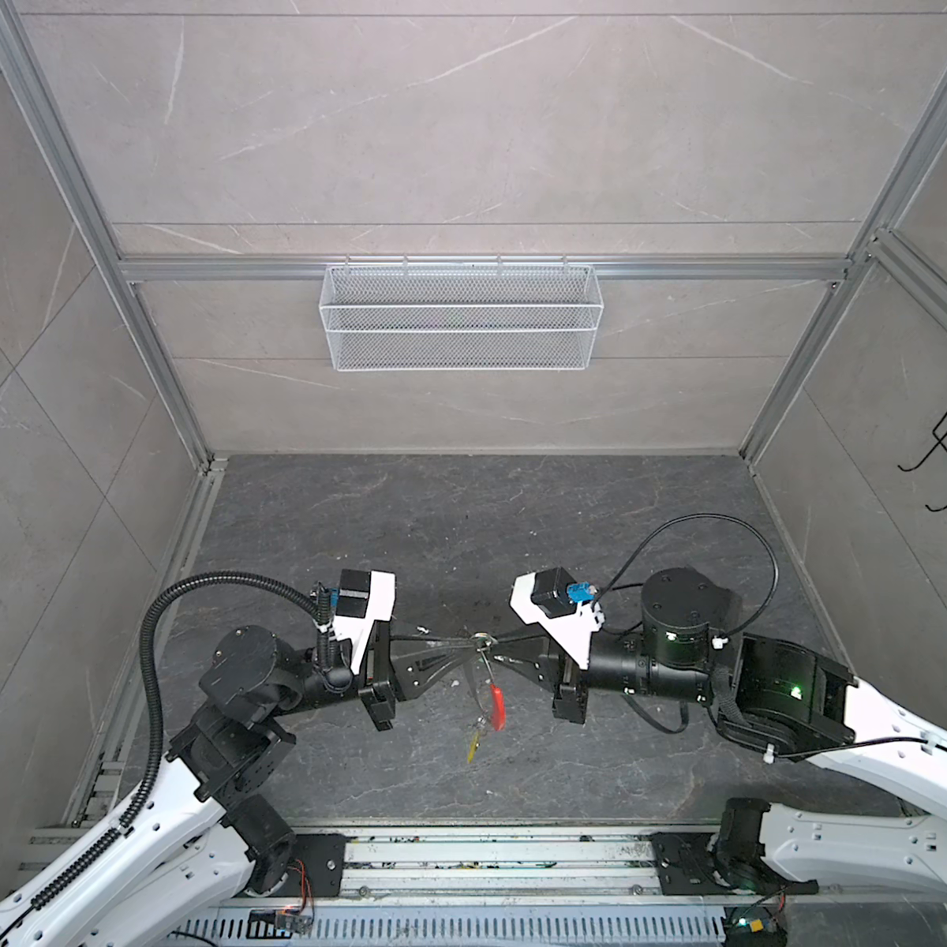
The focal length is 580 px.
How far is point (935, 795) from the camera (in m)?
0.420
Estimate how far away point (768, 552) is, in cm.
108.1
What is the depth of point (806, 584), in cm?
108.5
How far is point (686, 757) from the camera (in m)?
0.842
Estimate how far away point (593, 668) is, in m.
0.496
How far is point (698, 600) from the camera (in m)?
0.429
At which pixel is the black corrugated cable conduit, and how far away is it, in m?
(216, 578), 0.428 m
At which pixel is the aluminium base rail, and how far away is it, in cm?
(382, 862), 76.4 cm
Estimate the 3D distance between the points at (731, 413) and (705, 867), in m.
0.837
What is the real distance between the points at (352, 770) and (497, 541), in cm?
46.6
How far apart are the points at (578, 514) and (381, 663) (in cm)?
71.1
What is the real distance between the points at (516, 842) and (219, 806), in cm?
45.3
